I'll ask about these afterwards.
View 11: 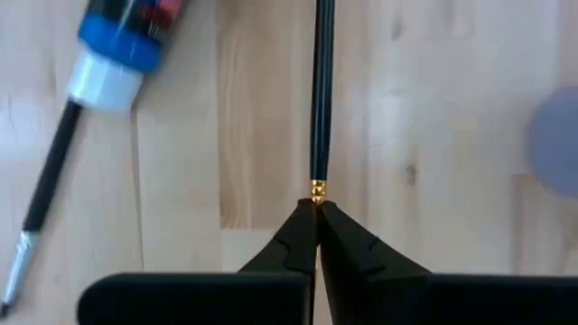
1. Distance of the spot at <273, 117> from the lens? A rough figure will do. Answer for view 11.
It's roughly 16cm from the lens.
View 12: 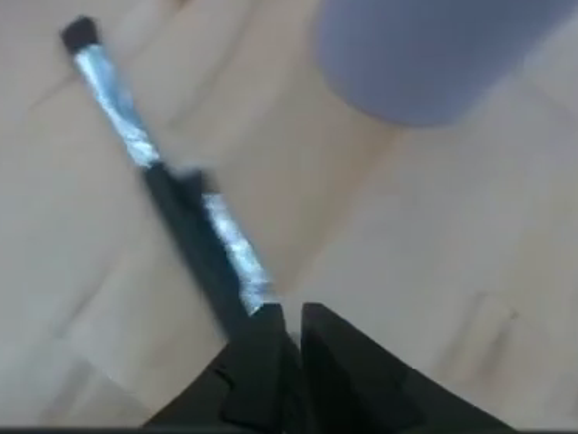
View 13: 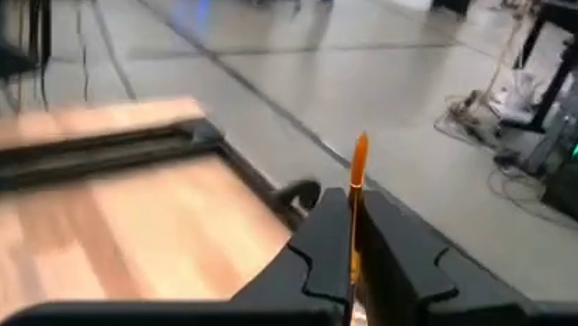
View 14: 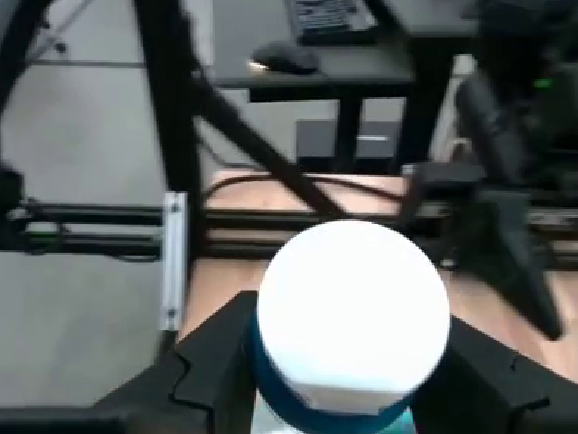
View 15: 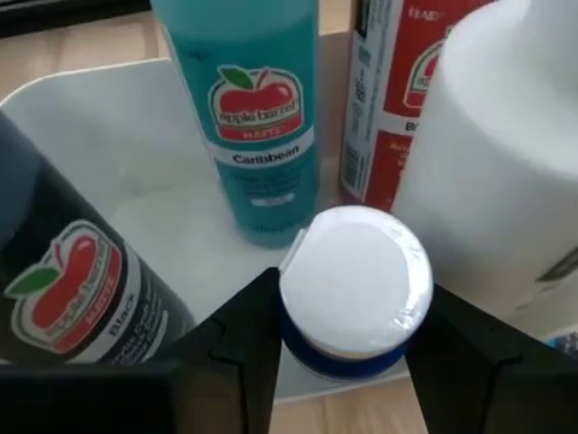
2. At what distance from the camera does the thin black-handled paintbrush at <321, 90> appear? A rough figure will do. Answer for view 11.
It's roughly 11cm from the lens.
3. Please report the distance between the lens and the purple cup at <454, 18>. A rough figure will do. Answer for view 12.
That's 11cm.
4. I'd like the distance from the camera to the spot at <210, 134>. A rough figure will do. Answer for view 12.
14cm or so.
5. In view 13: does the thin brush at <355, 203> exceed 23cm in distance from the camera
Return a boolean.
False
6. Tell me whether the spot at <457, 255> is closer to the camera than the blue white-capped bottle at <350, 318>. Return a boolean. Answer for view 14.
False
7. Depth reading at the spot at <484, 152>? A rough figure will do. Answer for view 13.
It's roughly 298cm from the lens.
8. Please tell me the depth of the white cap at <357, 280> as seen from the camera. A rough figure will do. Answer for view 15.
7cm, roughly.
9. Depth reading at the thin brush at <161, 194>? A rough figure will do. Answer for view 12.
The thin brush at <161, 194> sits about 13cm away.
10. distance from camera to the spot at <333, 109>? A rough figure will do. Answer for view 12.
The spot at <333, 109> sits about 15cm away.
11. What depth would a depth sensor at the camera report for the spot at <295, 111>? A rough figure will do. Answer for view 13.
283cm or so.
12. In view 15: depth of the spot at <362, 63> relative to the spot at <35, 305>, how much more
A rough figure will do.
Close to 6cm.
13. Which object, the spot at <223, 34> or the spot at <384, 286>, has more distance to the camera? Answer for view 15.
the spot at <223, 34>
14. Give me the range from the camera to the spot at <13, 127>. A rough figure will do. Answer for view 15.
Estimated at 8cm.
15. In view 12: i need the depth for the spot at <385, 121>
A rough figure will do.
15cm.
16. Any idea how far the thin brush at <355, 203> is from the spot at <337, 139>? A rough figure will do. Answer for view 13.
258cm
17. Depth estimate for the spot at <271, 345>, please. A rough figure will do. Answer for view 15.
The spot at <271, 345> sits about 8cm away.
